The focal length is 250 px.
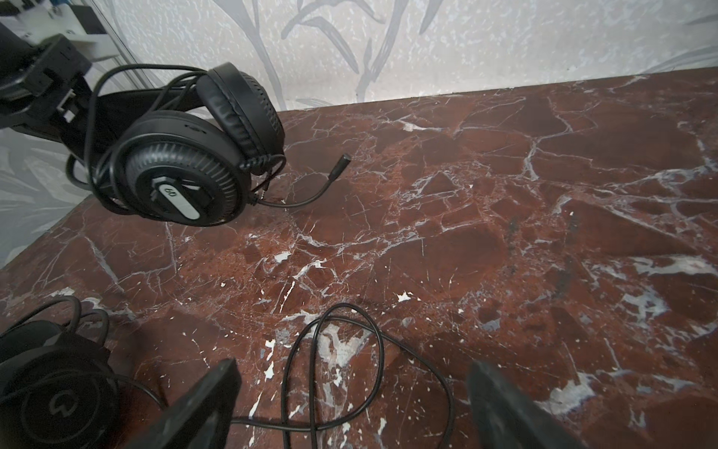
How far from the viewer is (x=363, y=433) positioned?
19.2 cm

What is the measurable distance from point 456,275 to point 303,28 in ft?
1.723

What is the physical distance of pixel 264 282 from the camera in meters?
0.301

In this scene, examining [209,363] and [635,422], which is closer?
[635,422]

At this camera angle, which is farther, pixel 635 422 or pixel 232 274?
pixel 232 274

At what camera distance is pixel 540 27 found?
1.332 ft

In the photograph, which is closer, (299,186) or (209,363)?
(209,363)

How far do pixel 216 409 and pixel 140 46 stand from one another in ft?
2.854

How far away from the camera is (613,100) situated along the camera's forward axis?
359 millimetres

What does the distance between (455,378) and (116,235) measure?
545mm

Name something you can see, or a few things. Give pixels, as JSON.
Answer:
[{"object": "short microphone boom", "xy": [337, 165]}]

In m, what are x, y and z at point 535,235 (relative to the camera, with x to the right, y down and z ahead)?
(0.192, 0.009, 0.260)

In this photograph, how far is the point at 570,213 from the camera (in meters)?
0.266

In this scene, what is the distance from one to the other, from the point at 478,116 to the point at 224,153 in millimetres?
386

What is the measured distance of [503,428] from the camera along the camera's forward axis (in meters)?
0.075

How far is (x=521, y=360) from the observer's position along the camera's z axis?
19.7 centimetres

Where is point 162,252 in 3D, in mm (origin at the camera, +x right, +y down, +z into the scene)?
(-279, 36, 379)

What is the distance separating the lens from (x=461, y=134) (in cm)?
39.0
